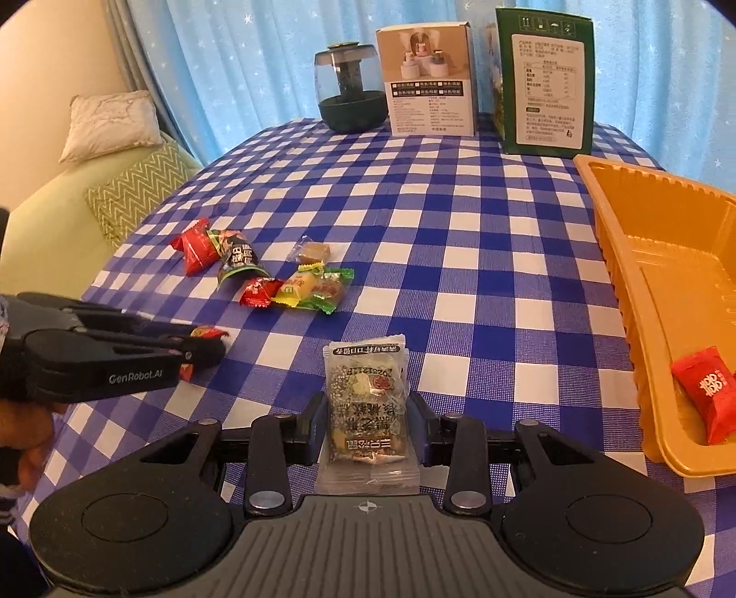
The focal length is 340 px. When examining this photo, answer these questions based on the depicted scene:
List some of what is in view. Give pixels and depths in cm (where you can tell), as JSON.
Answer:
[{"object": "dark jar", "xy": [352, 97], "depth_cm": 51.7}, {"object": "orange tray", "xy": [612, 258]}, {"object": "candy", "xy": [209, 331], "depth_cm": 22.6}, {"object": "clear nut-bar packet", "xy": [366, 391]}, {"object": "sofa", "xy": [55, 203]}, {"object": "red packet", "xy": [704, 391]}]

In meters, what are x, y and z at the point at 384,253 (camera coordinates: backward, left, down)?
(-0.285, -0.014, -0.055)

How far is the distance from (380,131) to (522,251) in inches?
15.41

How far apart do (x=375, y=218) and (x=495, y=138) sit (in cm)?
28.1

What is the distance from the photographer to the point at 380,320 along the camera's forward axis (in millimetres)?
236

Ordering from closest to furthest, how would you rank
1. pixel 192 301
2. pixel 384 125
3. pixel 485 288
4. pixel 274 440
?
pixel 274 440, pixel 485 288, pixel 192 301, pixel 384 125

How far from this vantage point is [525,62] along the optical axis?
0.29m

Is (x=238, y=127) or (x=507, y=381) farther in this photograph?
(x=238, y=127)

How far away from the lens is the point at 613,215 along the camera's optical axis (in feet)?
0.57

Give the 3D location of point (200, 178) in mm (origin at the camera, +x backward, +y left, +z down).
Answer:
(-532, 301, -252)

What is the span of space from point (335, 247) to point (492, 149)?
282 millimetres

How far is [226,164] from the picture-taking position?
555 millimetres

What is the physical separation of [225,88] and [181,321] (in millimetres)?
1132

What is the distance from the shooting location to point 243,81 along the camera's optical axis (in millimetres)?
912

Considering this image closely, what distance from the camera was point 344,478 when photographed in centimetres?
13.3

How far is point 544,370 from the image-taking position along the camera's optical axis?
7.30 inches

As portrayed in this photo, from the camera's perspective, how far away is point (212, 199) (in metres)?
0.44

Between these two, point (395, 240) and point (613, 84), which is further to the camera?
point (613, 84)
